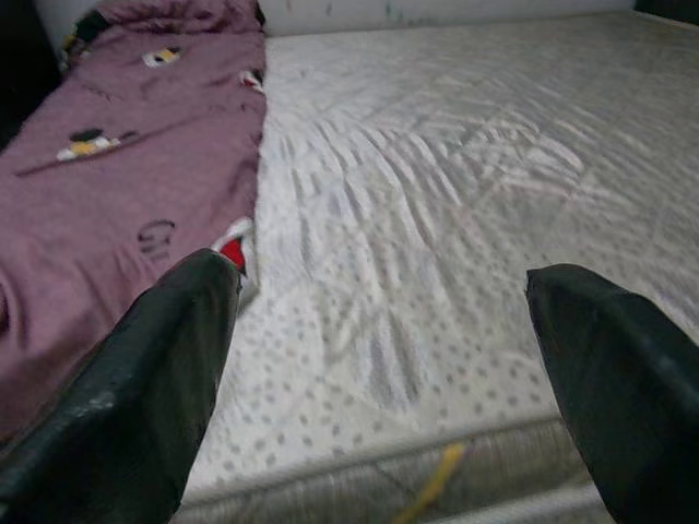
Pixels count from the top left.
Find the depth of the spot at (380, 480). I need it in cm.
31.8

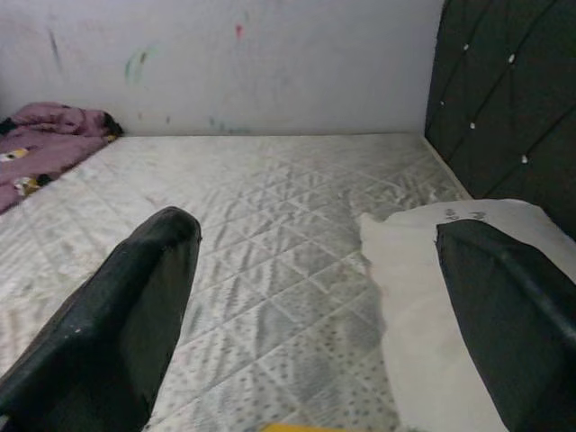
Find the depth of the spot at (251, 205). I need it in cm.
100.1

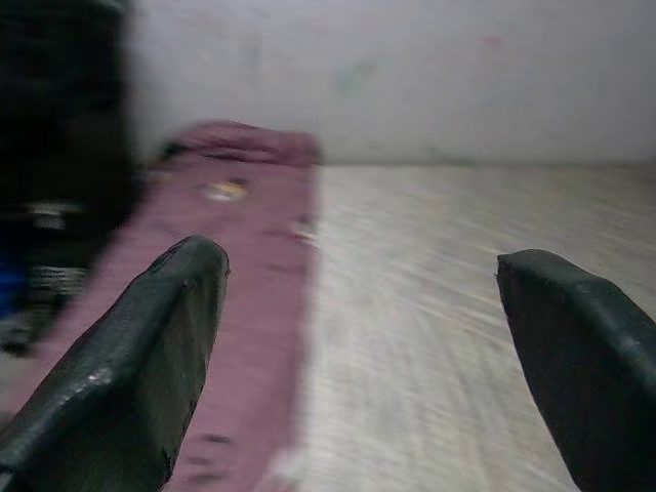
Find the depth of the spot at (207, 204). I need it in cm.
107.0

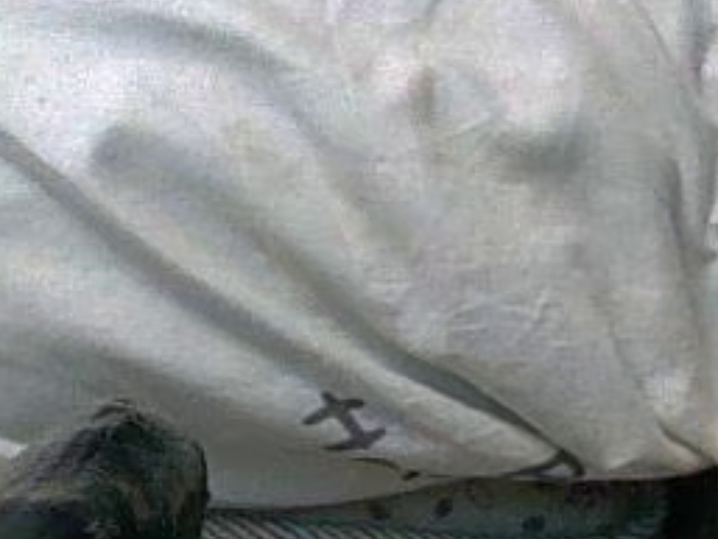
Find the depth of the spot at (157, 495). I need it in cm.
8.8

